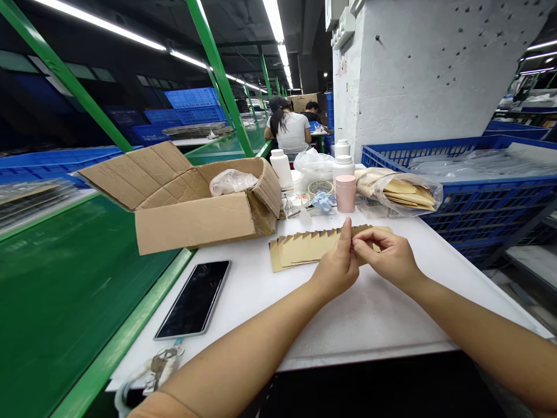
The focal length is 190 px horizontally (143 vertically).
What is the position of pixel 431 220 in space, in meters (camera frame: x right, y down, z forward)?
(0.540, 0.054, 0.569)

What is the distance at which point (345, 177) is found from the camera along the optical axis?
1.594ft

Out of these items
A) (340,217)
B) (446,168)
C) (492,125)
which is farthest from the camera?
(492,125)

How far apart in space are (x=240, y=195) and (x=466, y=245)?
3.297 ft

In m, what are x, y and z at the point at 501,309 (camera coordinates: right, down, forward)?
(0.354, 0.216, 0.235)

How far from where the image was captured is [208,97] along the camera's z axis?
246.0cm

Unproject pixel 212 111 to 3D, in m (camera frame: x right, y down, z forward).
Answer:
(-0.809, -1.662, 2.592)

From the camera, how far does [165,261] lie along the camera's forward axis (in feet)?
1.682

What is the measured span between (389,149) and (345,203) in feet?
2.260

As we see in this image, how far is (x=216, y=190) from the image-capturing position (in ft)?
2.050

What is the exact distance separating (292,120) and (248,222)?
1632 mm

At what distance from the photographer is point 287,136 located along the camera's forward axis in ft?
5.473

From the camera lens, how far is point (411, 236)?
1.321 ft

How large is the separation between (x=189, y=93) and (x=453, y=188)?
124.09 inches

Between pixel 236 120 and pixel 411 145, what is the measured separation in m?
0.968

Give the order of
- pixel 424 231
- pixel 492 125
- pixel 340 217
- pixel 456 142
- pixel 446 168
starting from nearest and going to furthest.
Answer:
pixel 424 231 → pixel 340 217 → pixel 446 168 → pixel 456 142 → pixel 492 125

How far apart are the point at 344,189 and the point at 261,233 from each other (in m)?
0.274

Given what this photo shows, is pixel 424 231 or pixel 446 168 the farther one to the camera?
pixel 446 168

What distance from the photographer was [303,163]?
2.056 ft

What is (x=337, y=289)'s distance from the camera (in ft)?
0.817

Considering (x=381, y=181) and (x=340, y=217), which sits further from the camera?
(x=340, y=217)

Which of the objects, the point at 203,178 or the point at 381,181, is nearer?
the point at 381,181

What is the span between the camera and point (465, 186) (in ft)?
1.481
